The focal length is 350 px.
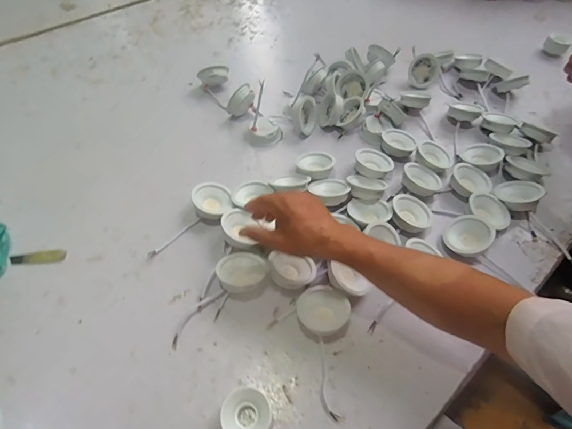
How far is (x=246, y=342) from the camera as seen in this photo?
1.589 ft

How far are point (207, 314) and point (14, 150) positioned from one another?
0.537 m

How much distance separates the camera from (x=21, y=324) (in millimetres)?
495

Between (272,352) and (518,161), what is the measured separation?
1.822 feet

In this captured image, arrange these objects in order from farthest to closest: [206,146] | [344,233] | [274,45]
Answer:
[274,45], [206,146], [344,233]

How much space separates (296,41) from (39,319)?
861 millimetres

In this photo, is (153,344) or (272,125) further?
(272,125)

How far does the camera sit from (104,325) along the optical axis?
0.495 m

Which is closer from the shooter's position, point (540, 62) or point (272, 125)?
point (272, 125)

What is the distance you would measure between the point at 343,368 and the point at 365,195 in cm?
27.6

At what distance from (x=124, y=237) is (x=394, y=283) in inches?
17.00

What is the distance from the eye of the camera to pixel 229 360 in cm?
47.1

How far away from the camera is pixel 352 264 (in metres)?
0.422

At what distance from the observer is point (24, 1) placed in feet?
3.344

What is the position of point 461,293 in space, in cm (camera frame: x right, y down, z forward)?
(19.0, 8.6, 38.0)

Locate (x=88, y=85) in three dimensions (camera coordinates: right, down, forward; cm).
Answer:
(-45.8, -29.9, 81.6)

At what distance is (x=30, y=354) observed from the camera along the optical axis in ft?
1.548

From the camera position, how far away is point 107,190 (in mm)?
637

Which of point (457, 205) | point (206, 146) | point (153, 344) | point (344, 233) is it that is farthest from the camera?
point (206, 146)

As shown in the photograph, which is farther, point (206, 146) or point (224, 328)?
point (206, 146)

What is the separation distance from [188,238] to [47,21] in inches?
34.56

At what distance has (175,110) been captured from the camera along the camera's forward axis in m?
0.758

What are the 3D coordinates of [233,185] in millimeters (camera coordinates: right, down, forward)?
(-96, -53, 646)
